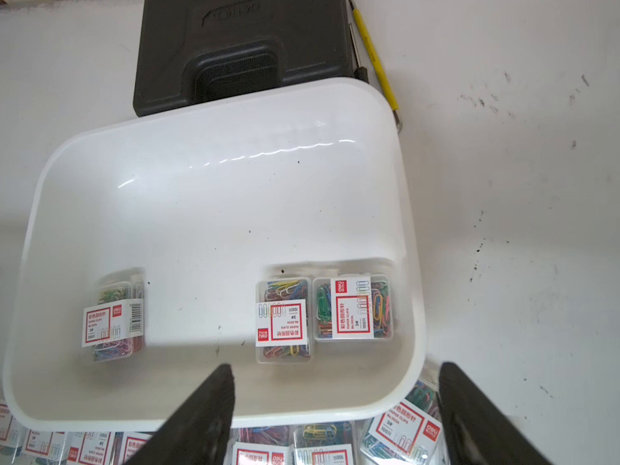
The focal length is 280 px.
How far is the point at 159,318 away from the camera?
311mm

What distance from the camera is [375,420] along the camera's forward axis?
223mm

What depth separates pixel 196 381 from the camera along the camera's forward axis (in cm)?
28.7

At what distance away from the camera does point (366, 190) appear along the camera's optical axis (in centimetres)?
28.3

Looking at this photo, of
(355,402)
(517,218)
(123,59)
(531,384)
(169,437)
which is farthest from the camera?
(123,59)

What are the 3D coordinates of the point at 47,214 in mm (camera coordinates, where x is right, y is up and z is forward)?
(-257, 18, 298)

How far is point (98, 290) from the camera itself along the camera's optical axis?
33.8cm

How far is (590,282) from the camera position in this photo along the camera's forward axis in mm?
221

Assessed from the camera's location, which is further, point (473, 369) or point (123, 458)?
point (123, 458)

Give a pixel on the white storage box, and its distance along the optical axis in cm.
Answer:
[204,119], 27.6 cm

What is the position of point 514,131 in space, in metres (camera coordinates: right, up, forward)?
(0.206, 0.094, 0.263)

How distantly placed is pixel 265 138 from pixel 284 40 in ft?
0.295

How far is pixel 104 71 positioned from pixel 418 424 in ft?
1.871

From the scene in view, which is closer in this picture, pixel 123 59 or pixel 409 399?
pixel 409 399

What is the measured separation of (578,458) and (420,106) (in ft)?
1.022

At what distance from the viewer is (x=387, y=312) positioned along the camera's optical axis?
24.0 centimetres

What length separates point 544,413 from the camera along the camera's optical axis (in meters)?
0.211

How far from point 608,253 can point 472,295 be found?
118 millimetres
